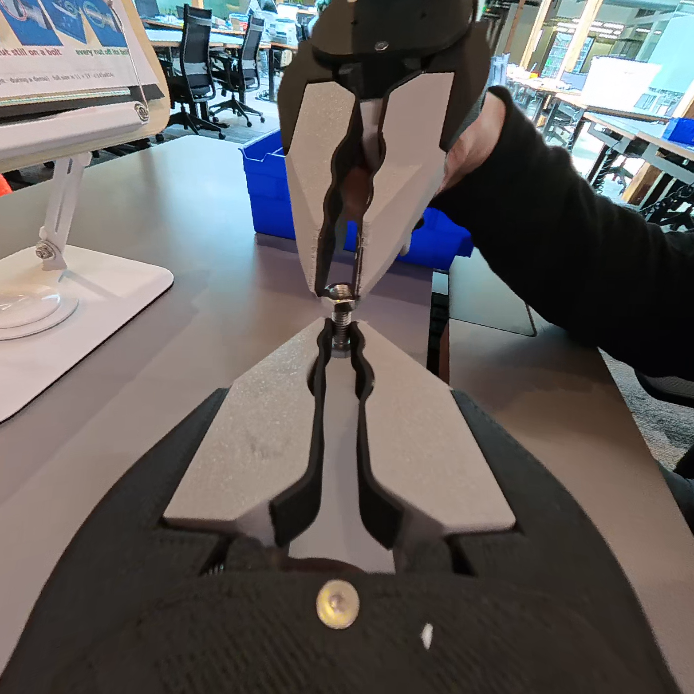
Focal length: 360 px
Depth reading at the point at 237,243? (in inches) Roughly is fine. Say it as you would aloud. eighteen inches
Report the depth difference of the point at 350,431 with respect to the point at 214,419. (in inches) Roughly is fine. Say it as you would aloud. seven inches
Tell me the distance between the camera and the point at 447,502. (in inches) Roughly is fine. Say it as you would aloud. three inches
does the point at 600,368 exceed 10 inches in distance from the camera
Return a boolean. true
